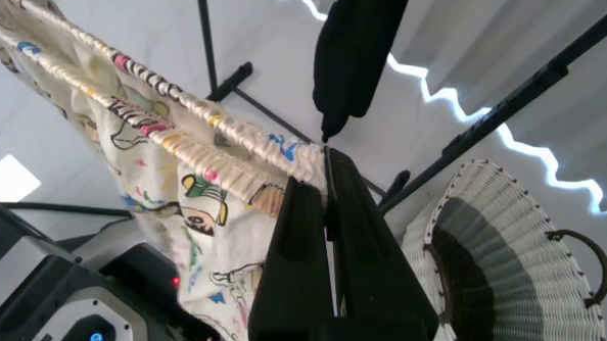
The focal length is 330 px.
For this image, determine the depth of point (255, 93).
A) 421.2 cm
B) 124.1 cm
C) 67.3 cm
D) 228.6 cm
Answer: B
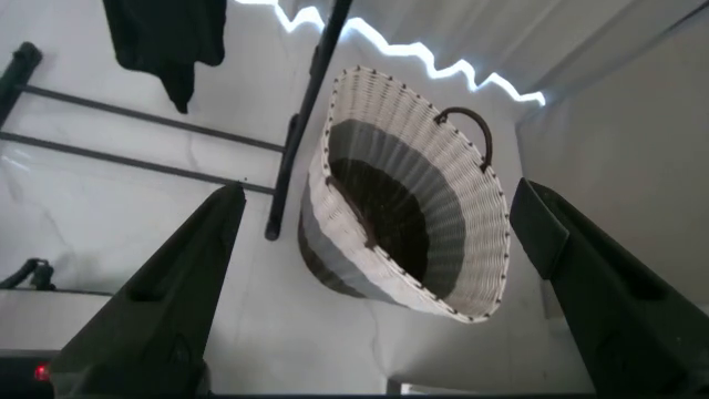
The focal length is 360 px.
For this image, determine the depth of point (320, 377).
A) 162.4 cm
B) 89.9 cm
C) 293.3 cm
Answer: B
